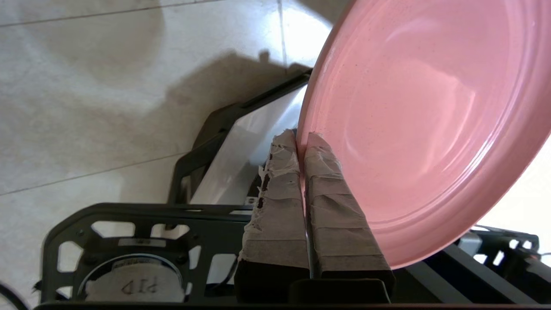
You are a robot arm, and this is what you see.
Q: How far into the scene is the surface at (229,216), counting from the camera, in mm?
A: 289 mm
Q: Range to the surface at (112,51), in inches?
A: 22.6 in
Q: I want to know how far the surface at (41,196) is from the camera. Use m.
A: 0.669 m
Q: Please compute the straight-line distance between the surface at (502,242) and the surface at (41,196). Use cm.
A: 99.6 cm
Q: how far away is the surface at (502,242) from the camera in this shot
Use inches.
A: 19.8 in
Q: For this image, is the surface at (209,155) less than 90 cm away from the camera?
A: yes
